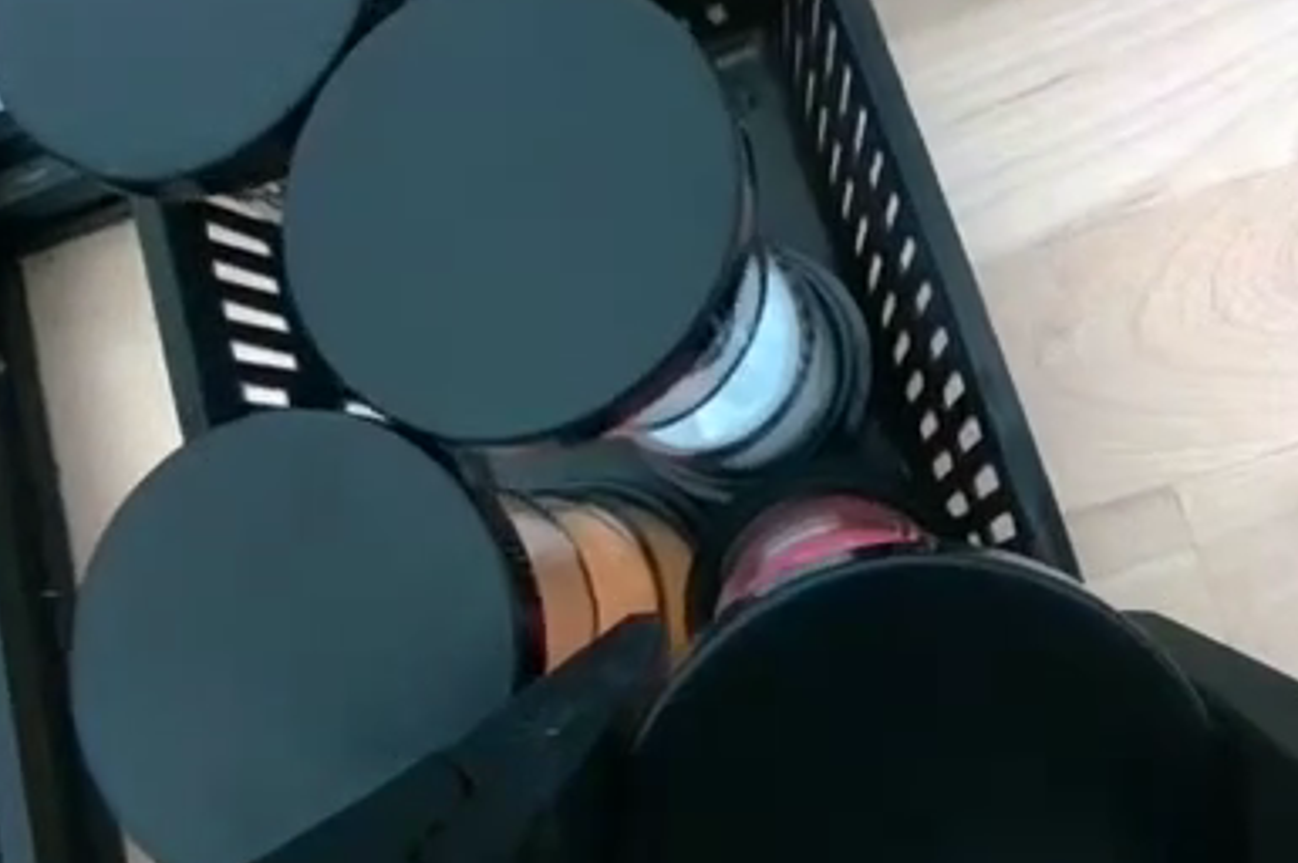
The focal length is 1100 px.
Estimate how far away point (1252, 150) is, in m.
0.192
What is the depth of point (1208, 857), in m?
0.078
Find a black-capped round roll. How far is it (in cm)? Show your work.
Pixel: (928, 804)
Edges: (628, 802), (1235, 802)
Apparent span = 1235 - 628 = 607 px
Physical span ≈ 4.4 cm
Distance from the camera = focal length × physical span / apparent span = 1100 × 4.4 / 607 = 8.0 cm
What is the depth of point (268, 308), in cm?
17.7
